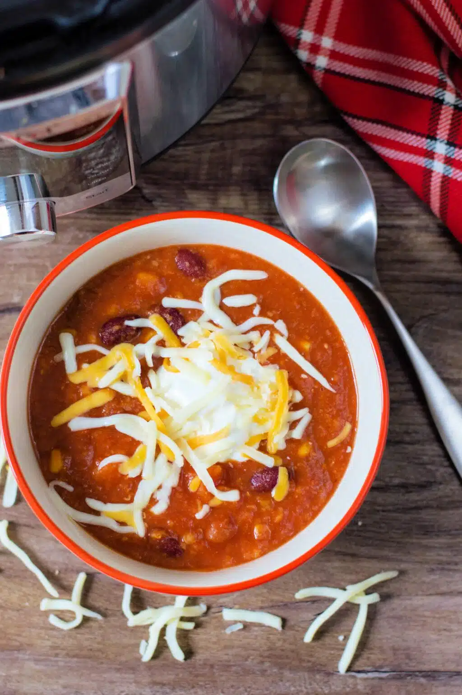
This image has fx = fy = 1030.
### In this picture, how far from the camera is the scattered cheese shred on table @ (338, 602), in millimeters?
about 397 mm

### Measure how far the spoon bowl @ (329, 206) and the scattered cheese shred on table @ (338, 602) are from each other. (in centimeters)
about 15.6 cm

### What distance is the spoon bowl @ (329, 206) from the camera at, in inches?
about 16.1 in

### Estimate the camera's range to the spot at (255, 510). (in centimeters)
about 37.6 cm

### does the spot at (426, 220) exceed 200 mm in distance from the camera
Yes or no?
yes

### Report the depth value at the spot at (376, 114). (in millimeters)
about 405 mm

